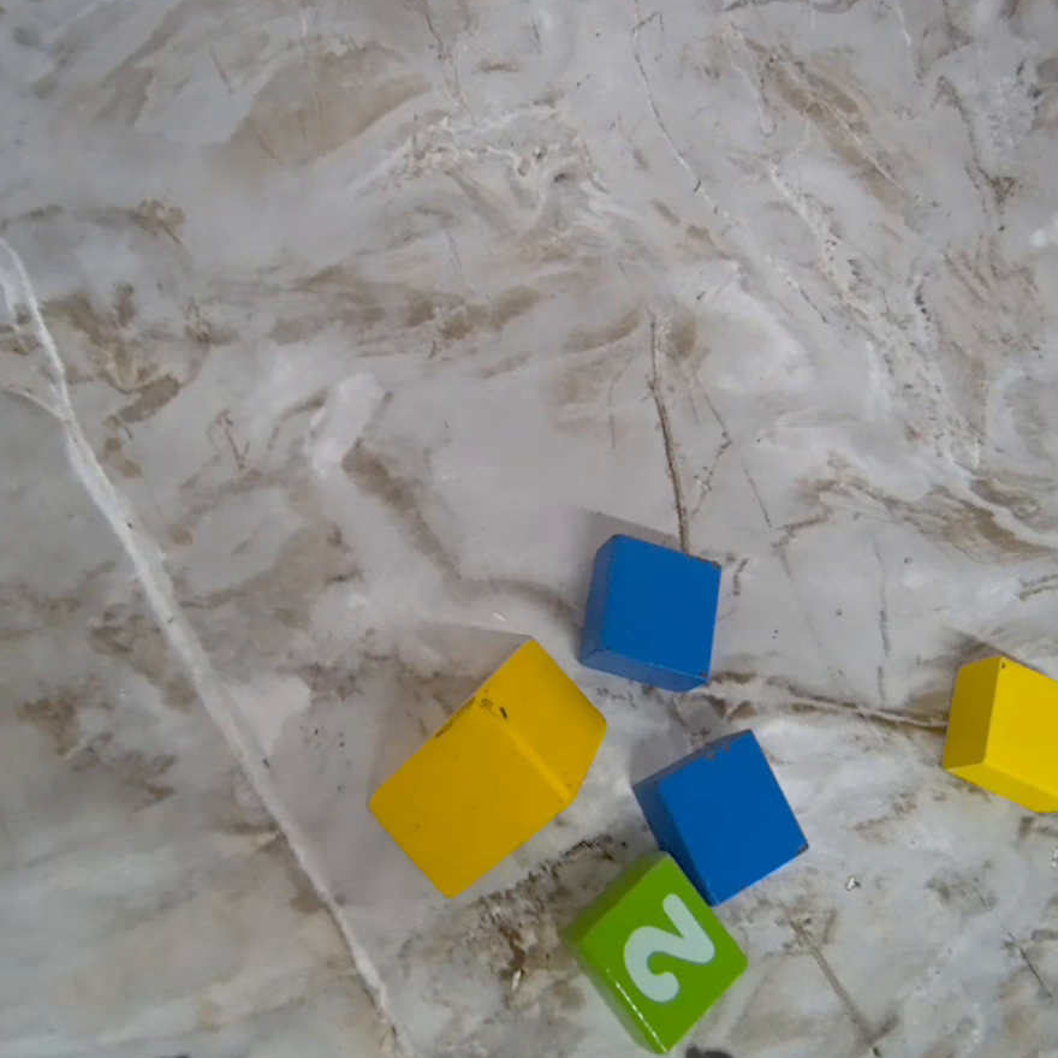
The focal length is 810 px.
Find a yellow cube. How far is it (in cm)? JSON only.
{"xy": [489, 778], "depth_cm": 17.9}
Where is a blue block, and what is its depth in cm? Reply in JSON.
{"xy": [714, 803], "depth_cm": 19.6}
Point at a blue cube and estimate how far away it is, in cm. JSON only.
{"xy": [649, 623], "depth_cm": 20.2}
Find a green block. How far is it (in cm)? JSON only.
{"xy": [658, 954], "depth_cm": 18.5}
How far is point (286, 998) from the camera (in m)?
0.18
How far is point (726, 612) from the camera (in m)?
0.22
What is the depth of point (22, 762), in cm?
18.3
